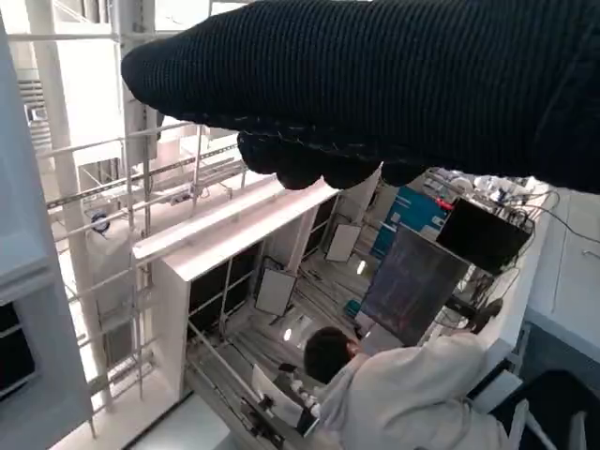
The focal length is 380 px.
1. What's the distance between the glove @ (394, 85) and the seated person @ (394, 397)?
37.4in
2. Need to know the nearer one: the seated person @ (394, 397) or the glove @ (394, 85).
The glove
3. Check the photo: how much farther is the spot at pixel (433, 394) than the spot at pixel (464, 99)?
31.8in
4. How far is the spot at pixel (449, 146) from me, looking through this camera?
2.4in
